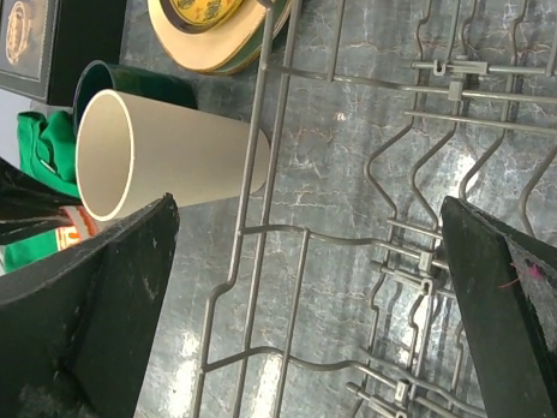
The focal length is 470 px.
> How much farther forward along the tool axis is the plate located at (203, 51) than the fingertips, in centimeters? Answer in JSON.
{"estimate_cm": 23.9}
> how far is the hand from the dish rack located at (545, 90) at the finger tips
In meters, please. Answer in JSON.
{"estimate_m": 0.169}
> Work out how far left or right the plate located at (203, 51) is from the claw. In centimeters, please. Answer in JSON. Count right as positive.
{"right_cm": -9.1}
